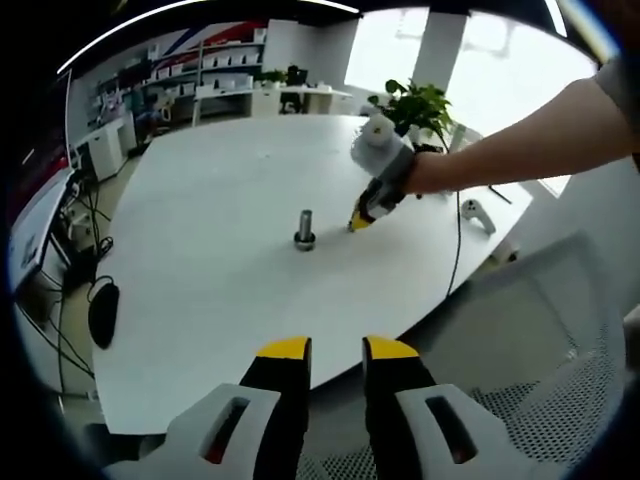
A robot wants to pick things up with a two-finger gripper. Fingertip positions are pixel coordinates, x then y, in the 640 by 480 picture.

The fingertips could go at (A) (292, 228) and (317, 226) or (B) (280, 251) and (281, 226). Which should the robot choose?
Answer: A

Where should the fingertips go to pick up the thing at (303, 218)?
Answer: [[288, 227], [321, 227]]

